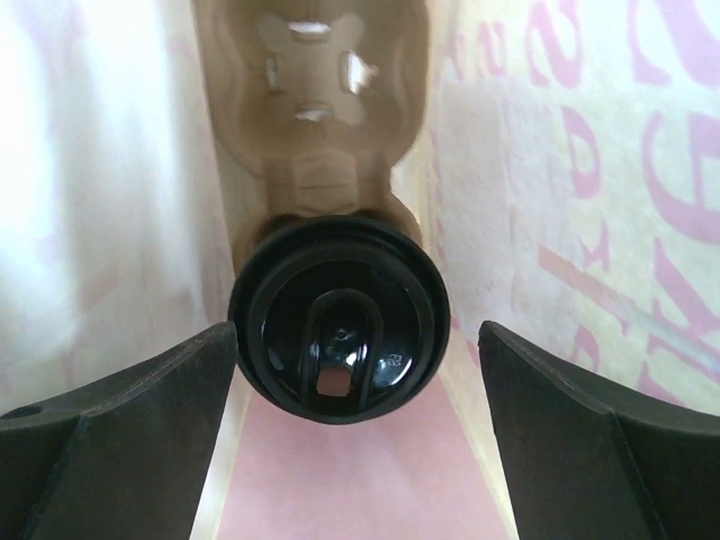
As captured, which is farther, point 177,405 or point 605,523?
point 177,405

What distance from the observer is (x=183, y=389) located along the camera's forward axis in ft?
0.345

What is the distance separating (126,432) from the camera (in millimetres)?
80

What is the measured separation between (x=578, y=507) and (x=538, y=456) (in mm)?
18

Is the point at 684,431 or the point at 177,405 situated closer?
the point at 684,431

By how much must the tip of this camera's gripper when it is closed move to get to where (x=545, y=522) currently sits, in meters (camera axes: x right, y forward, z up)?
(0.042, -0.053, -0.035)

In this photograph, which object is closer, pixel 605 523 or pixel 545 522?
pixel 605 523

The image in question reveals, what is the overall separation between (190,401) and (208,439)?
0.020 m

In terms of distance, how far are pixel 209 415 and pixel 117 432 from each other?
0.047m

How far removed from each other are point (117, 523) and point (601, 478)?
8.5cm

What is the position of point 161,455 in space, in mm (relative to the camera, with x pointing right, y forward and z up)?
(-43, 94, -39)

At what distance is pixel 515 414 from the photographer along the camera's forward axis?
0.113m

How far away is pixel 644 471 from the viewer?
0.205 feet

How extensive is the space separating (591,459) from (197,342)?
0.314 feet

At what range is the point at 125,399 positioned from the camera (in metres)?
0.081

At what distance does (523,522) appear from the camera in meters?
0.109

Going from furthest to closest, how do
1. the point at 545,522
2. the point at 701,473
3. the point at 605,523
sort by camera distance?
1. the point at 545,522
2. the point at 605,523
3. the point at 701,473

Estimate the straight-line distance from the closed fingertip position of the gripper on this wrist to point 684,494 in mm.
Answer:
103

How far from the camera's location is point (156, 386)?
0.301 feet

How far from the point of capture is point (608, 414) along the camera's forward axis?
0.073m

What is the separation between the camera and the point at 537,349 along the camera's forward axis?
0.377 feet

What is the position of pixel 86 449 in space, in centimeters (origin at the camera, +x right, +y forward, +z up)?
(-4.3, 6.8, -2.7)

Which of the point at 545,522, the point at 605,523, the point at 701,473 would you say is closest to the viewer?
the point at 701,473

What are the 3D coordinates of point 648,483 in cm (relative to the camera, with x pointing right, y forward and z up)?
(4.1, 6.1, -2.9)

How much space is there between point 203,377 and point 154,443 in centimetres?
2.8

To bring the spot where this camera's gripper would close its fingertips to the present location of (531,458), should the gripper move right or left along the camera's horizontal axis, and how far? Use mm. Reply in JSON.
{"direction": "right", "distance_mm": 42}
